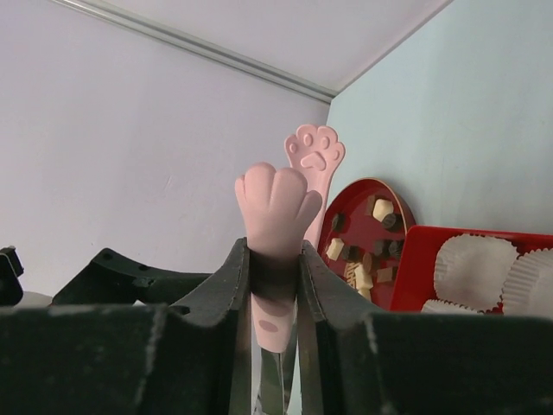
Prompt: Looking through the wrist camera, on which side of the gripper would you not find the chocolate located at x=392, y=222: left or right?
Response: left

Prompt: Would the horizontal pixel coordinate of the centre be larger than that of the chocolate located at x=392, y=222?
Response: no

